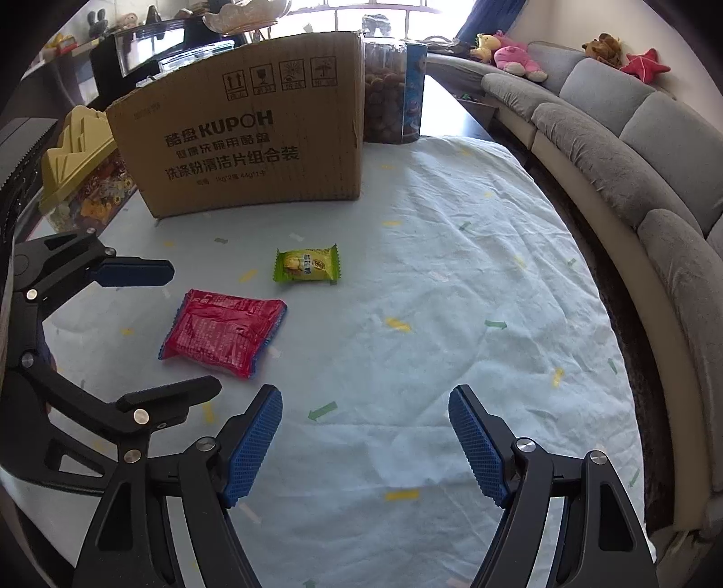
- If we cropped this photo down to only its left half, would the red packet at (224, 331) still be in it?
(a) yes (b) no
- a
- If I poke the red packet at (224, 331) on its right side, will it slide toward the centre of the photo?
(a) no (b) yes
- a
